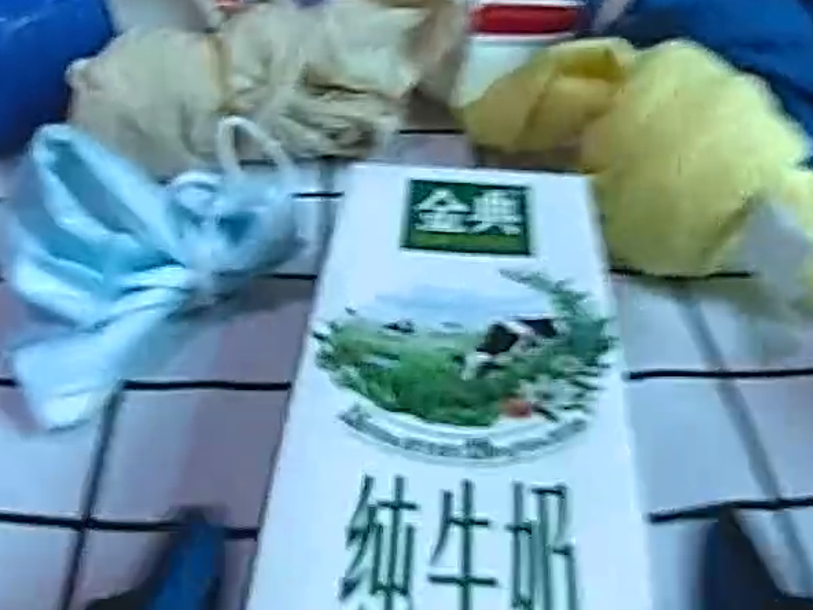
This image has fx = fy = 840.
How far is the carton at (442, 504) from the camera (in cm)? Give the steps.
True size ≈ 4.9 cm
Edges: (269, 495), (647, 515)
Apparent size = √((647 - 269)² + (515 - 495)²) = 379 px
Distance = focal length × true size / apparent size = 840 × 4.9 / 379 = 10.9 cm
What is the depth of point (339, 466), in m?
0.11
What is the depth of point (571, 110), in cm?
22.1
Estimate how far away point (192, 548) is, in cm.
10.4
